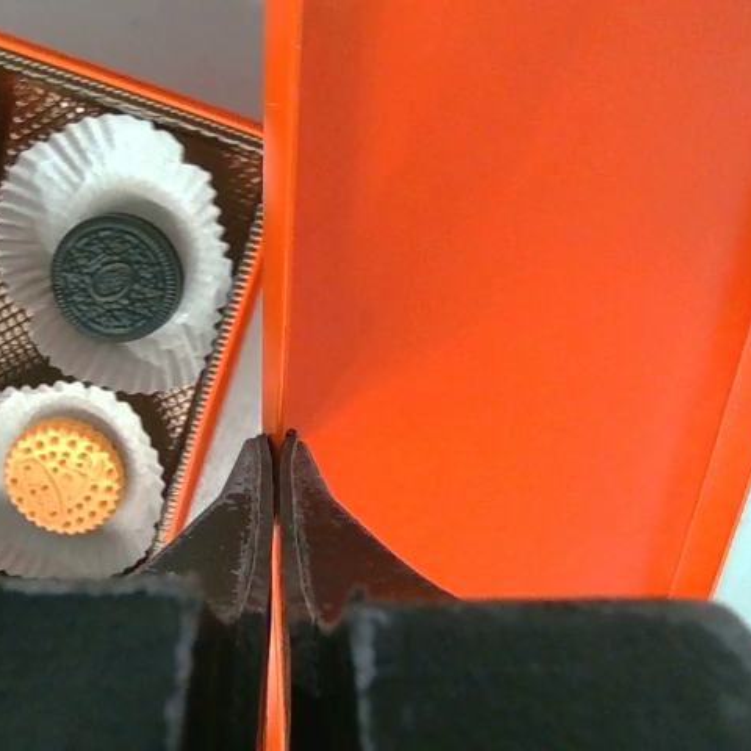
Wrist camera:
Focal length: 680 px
Operator: If the black cookie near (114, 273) were perfectly sharp in this shot, would any blur on the lid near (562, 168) come from it being in front of the focus or behind the focus?
A: behind the focus
B: in front of the focus
Robot: B: in front of the focus
Operator: If the image were mirrored left-to-right, which side would the lid be on relative to the black cookie, left or right?
A: left
B: right
Robot: A: left
Operator: In the picture, if the black cookie slid a little to the left, would the sideways gap between the black cookie and the lid widen?
A: yes
B: no
Robot: A: yes
Operator: Which statement about distance from the camera is true: the lid is nearer or the black cookie is nearer?
A: the black cookie is nearer
B: the lid is nearer
Robot: B: the lid is nearer
